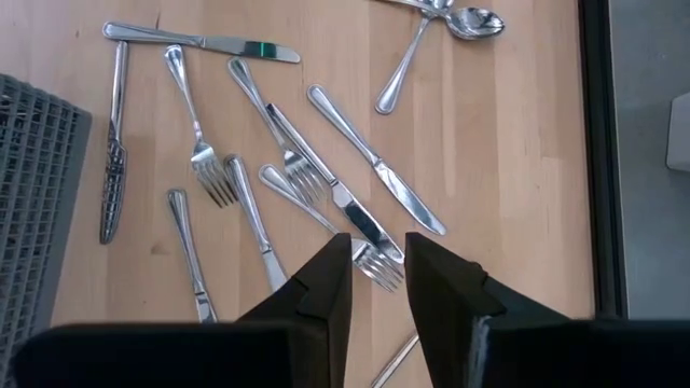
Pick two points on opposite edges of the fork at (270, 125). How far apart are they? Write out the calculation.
Real size: about 18.3 cm
Edge pixels: (229, 61), (317, 199)
Size in pixels = sqrt((317 - 229)^2 + (199 - 61)^2) = 164 px
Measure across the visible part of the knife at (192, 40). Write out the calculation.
Real size: about 22.0 cm
Edge pixels: (102, 29), (298, 54)
Size in pixels = sqrt((298 - 102)^2 + (54 - 29)^2) = 198 px
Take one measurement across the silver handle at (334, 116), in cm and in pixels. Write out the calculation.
Real size: about 11.1 cm
Edge pixels: (310, 86), (373, 164)
Size in pixels = sqrt((373 - 310)^2 + (164 - 86)^2) = 100 px
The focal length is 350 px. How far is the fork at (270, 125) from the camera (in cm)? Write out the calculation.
Depth = focal length * real size / size in pixels = 350 * 18.3 / 164 = 39.1 cm
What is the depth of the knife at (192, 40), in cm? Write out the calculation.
Depth = focal length * real size / size in pixels = 350 * 22.0 / 198 = 38.9 cm
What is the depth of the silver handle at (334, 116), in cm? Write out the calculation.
Depth = focal length * real size / size in pixels = 350 * 11.1 / 100 = 38.9 cm
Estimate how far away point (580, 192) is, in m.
0.39
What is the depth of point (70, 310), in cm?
36.8
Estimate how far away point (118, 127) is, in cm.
38.2
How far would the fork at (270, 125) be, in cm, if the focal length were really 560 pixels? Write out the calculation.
Depth = focal length * real size / size in pixels = 560 * 18.3 / 164 = 62.5 cm
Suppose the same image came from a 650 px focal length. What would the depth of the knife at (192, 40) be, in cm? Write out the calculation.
Depth = focal length * real size / size in pixels = 650 * 22.0 / 198 = 72.2 cm
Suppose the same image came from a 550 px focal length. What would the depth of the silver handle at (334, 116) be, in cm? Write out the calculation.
Depth = focal length * real size / size in pixels = 550 * 11.1 / 100 = 61.0 cm
